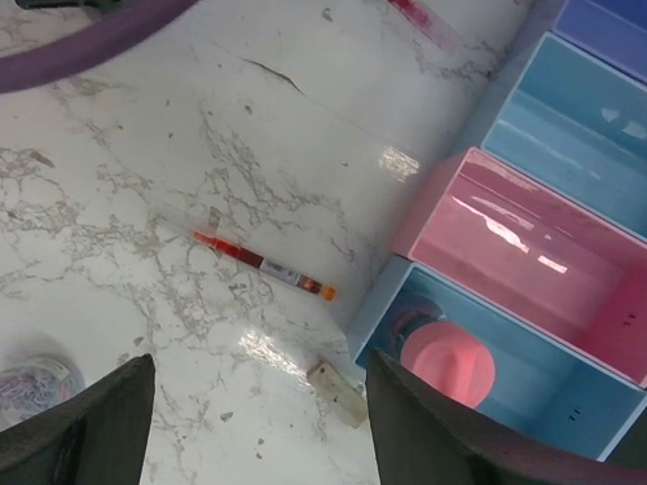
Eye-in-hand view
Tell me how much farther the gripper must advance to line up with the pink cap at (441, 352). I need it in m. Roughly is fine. 0.06 m
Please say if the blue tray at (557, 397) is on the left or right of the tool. Right
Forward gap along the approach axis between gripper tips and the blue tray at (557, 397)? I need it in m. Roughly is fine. 0.10 m
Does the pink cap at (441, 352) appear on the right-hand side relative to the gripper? Yes
